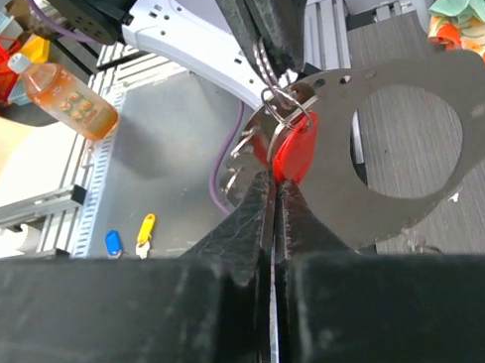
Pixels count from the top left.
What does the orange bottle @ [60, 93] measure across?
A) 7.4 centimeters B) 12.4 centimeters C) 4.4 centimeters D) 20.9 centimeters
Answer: A
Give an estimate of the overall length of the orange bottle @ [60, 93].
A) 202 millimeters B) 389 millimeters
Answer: A
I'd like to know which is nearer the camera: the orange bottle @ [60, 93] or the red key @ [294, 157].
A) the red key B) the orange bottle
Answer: A
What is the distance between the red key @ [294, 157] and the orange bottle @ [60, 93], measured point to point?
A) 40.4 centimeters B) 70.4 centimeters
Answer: B
